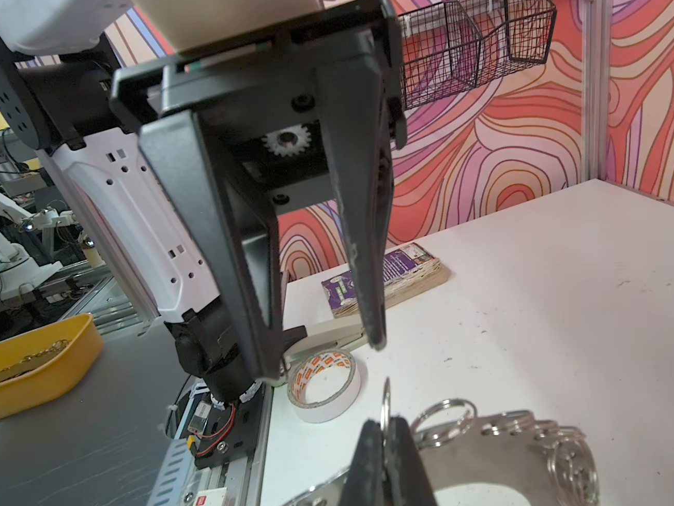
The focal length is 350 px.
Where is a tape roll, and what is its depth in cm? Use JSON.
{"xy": [314, 412], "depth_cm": 40.7}
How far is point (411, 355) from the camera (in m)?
0.47
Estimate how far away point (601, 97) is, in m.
0.72
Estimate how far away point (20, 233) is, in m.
0.97
